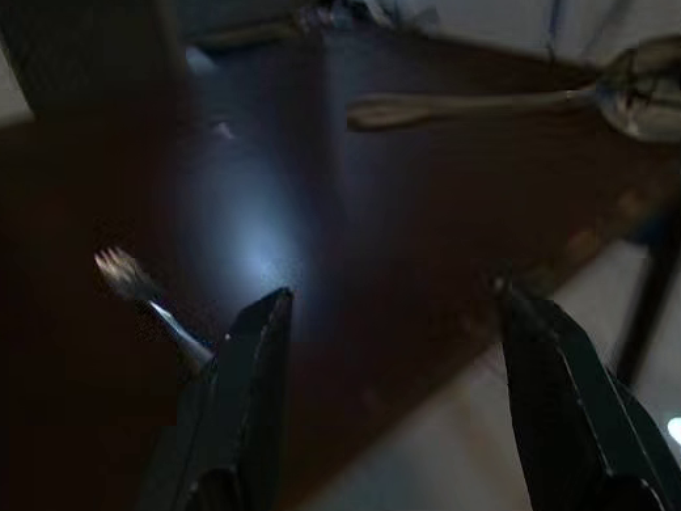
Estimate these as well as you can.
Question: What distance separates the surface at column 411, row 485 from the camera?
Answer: About 85.5 centimetres

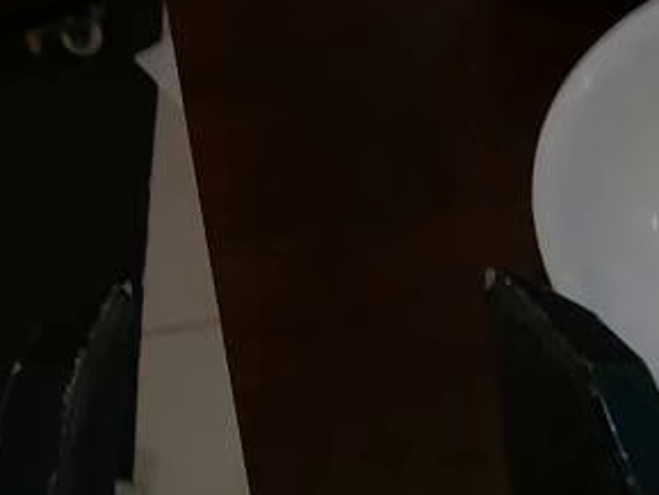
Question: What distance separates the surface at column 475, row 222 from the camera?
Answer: About 27.2 centimetres

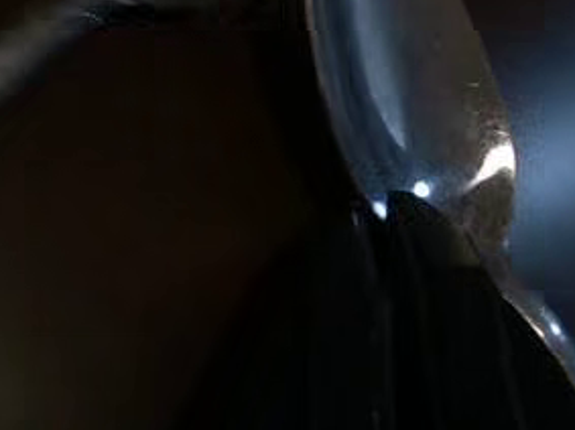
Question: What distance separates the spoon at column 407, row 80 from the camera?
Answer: About 12.0 centimetres

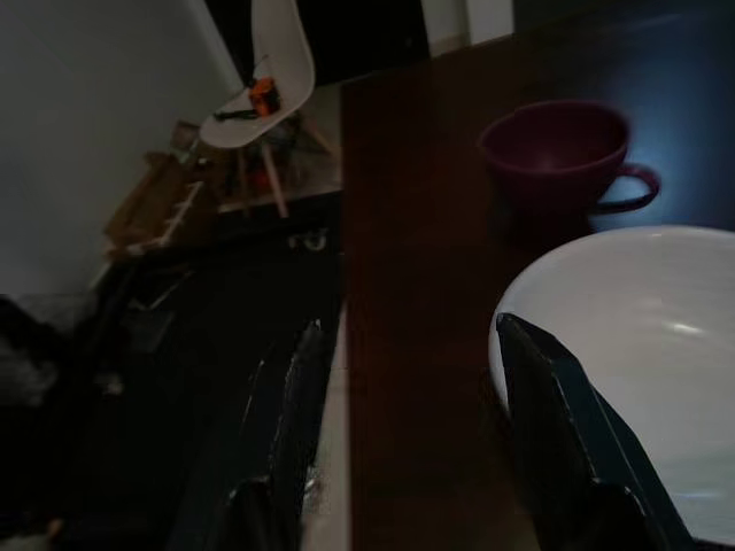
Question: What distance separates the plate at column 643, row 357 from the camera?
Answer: About 23.4 centimetres

